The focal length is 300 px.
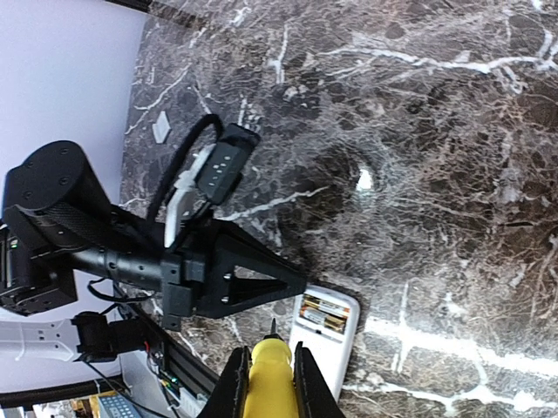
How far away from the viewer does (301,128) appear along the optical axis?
10.05 inches

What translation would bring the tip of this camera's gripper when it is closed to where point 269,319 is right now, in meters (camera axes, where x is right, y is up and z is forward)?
(-0.001, -0.054, 0.183)

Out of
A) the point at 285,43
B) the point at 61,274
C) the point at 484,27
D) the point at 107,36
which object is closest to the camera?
the point at 484,27

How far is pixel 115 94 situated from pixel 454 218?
2.355ft

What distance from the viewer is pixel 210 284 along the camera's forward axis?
0.208 meters

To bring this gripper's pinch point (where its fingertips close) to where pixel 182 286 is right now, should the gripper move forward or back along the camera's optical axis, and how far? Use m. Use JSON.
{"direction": "forward", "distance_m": 0.088}

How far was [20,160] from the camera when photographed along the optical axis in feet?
1.562

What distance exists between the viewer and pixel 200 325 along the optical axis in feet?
1.200

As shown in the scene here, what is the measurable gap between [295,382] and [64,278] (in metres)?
0.218

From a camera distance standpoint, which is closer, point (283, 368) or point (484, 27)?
point (283, 368)

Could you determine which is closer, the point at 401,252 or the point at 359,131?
the point at 401,252

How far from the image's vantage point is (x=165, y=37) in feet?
1.601

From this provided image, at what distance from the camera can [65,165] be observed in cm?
15.6

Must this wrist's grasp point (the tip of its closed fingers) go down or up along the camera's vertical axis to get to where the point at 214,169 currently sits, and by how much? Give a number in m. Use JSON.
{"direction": "up", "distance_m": 0.078}

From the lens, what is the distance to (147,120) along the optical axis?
50.6 centimetres

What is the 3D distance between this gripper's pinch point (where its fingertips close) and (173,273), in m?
0.106

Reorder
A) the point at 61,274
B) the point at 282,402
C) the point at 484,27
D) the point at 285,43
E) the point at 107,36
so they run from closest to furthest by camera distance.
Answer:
the point at 282,402
the point at 484,27
the point at 61,274
the point at 285,43
the point at 107,36

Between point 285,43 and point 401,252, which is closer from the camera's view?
point 401,252

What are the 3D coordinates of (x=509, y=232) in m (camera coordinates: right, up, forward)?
(0.143, -0.014, 0.139)

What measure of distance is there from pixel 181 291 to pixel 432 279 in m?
0.164

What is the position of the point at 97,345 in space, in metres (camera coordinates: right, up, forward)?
(-0.286, -0.224, 0.400)

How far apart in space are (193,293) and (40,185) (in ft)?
0.402

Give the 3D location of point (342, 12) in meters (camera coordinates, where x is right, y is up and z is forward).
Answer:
(0.064, 0.176, 0.222)

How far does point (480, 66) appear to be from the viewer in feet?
0.482

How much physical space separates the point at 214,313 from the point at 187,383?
0.888ft

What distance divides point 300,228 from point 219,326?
6.80 inches

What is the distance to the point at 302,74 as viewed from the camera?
0.254 meters
